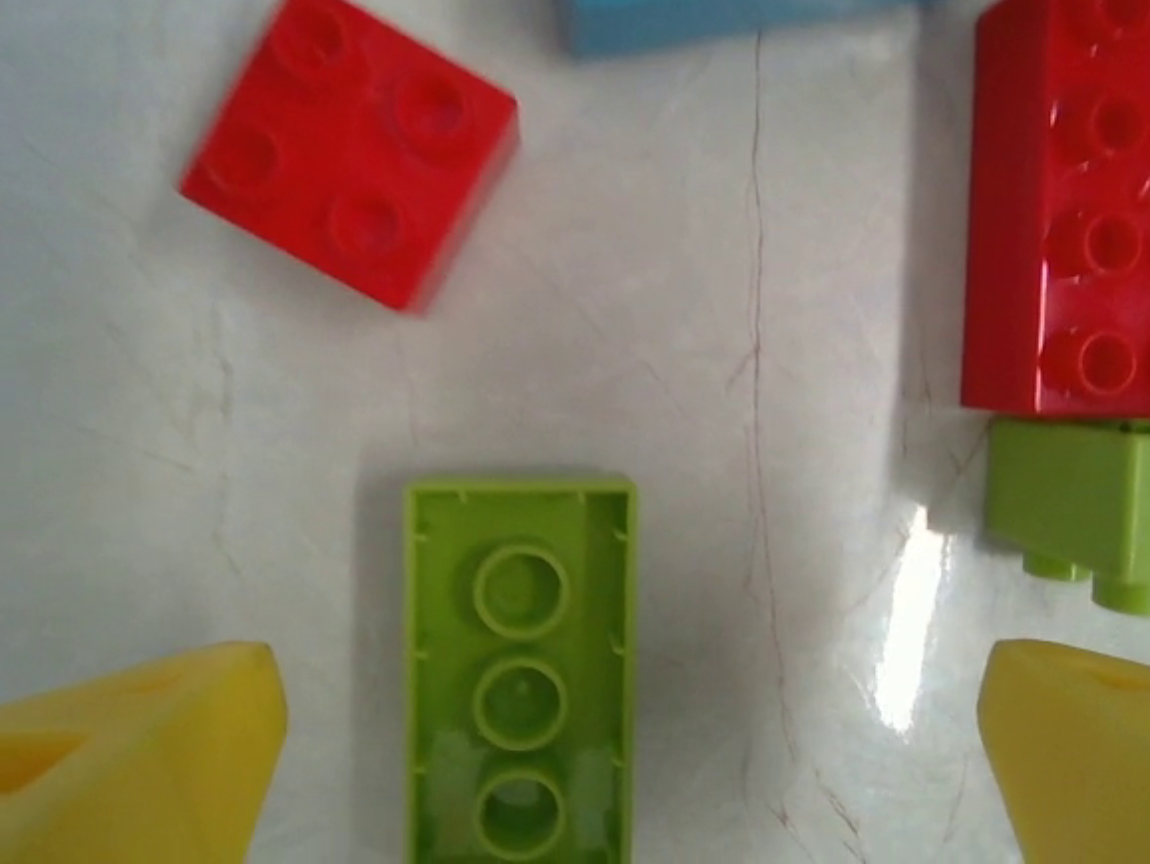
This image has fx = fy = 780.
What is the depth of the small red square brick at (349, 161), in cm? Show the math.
Actual size ≈ 3.0 cm
Edges: (296, 255), (417, 43)
Size in pixels = √((417 - 296)² + (255 - 43)²) = 244 px
Depth = focal length × actual size / size in pixels = 780 × 3.0 / 244 = 9.6 cm
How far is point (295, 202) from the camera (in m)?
0.096
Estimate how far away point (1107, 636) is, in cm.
13.1
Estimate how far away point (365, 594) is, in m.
0.118
